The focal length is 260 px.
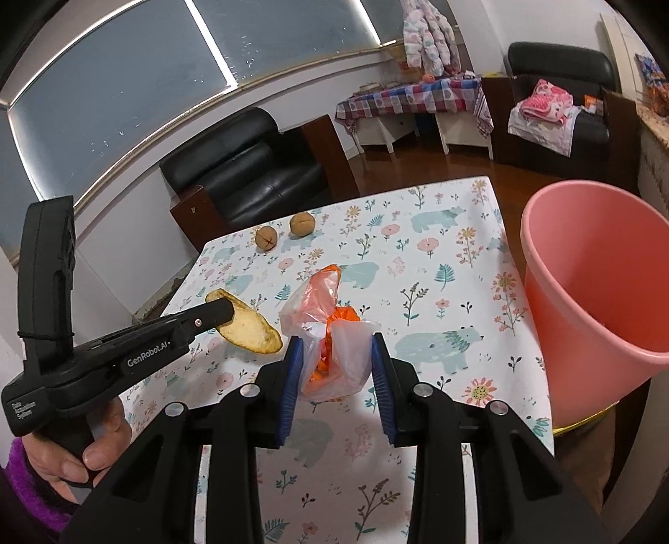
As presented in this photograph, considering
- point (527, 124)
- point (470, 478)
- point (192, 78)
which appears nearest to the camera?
point (470, 478)

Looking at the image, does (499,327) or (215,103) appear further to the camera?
(215,103)

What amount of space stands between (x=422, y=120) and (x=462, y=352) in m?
2.335

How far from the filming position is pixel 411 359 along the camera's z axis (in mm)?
177

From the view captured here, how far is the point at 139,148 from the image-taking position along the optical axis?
112.6cm

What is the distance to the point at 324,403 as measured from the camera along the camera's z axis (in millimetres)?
176

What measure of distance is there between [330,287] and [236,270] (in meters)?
0.284

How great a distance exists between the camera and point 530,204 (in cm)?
18.0

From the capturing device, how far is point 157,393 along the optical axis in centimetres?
24.1

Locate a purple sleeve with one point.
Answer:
(29, 491)

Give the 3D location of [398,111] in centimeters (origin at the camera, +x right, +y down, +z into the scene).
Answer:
(44.0, -116.4, 151.8)

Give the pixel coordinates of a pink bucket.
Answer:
[593, 283]

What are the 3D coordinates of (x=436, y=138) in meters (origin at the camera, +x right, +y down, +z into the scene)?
(0.844, -1.149, 1.825)

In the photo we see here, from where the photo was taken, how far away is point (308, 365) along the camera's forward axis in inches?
4.61

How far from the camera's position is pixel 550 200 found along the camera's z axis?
0.188m

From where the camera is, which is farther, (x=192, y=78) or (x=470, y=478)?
(x=192, y=78)

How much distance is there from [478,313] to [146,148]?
1.852m

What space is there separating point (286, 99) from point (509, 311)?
206.2 centimetres

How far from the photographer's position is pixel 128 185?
1.192 meters
